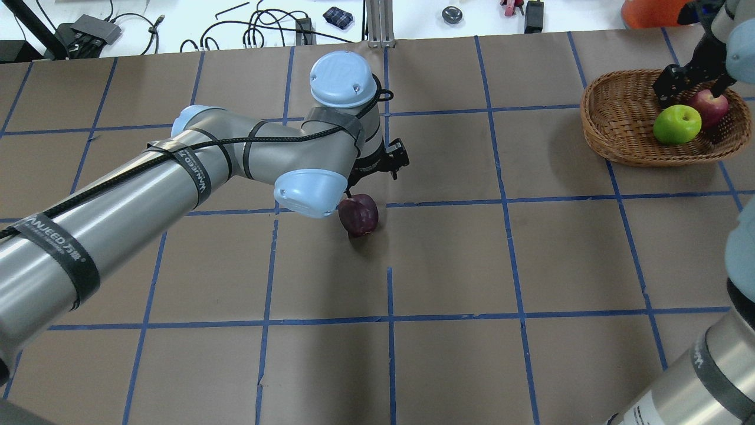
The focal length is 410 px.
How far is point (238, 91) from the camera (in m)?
1.04
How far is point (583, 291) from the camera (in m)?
0.79
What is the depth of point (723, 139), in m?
0.87
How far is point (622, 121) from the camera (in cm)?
91.7
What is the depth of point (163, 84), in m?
1.06
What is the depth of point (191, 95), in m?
1.04
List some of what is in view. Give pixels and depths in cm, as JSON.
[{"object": "dark blue small pouch", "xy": [338, 18], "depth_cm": 120.8}, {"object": "black power adapter", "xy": [533, 20], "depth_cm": 115.2}, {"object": "aluminium frame post", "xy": [378, 13], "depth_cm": 97.2}, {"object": "black monitor stand", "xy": [29, 19], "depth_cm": 112.9}, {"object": "grey usb hub", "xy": [107, 32], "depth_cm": 122.9}]
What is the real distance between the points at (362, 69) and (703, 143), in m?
0.83
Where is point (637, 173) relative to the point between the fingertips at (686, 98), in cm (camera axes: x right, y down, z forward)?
-3.2, 13.2, 9.8
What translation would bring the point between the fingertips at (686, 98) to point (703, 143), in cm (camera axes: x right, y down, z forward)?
11.9, 6.5, 11.0
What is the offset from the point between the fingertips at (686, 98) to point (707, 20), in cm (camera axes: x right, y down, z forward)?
-7.2, -8.3, -14.0
